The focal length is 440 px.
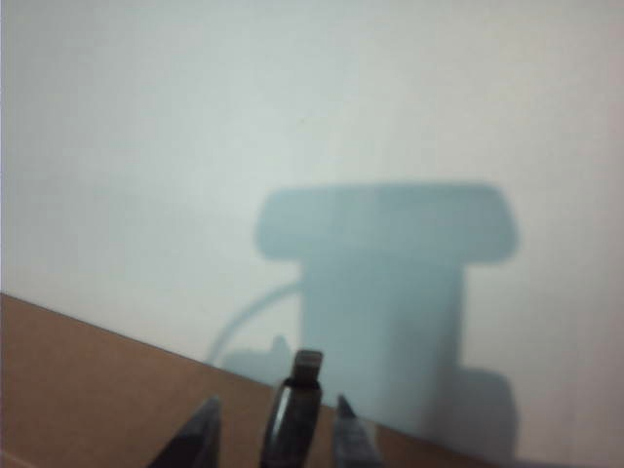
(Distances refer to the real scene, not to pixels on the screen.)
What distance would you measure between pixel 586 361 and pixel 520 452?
3.7 cm

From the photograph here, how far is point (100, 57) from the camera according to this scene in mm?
172

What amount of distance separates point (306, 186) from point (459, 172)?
0.051m

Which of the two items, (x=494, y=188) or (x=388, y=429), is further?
(x=388, y=429)

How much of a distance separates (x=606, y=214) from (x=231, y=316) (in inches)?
5.10

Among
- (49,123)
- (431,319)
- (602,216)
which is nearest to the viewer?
(602,216)

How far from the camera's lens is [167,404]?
0.151 metres

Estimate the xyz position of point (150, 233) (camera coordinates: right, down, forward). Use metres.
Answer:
(-0.068, -0.001, 0.178)

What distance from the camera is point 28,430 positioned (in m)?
0.129

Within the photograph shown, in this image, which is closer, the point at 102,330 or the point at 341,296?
the point at 341,296

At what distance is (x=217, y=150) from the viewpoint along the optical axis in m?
0.162

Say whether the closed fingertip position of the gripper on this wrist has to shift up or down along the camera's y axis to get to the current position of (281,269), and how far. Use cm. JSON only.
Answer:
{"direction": "up", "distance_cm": 2.5}

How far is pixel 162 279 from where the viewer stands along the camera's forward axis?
7.06 inches

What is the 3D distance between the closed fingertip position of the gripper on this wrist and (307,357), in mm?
13

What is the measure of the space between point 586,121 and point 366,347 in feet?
0.318

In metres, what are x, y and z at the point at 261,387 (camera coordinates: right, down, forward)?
(-0.022, 0.058, 0.167)

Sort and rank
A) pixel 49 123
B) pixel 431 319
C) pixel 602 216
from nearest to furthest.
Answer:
pixel 602 216
pixel 431 319
pixel 49 123

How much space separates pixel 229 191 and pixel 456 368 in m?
0.100

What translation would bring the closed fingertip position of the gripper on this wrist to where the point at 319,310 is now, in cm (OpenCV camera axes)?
(0.9, -1.1, 6.4)

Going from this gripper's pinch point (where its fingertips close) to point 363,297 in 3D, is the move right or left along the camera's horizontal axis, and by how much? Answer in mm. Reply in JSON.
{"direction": "right", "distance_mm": 24}

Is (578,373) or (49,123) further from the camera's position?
(49,123)

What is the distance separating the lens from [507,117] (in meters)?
0.130

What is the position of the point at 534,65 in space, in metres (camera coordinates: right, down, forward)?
(0.060, -0.048, 0.125)

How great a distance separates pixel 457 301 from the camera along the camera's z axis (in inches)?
5.61

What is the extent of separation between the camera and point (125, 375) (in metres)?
0.162

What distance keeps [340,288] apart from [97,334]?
10.6cm

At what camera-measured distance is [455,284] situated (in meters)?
0.142
